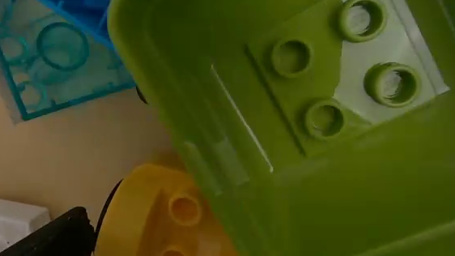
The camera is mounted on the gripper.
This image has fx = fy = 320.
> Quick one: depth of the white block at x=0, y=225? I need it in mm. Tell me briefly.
Its depth is about 108 mm.
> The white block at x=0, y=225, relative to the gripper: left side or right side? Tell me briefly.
I'm going with left.
